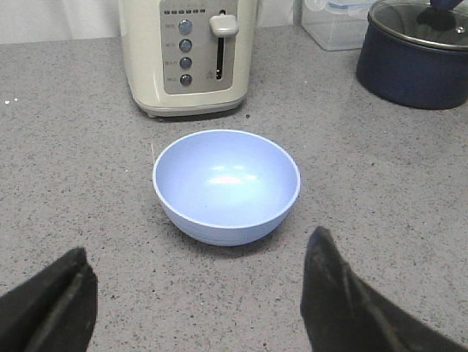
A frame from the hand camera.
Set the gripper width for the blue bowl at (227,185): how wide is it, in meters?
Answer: 0.127 m
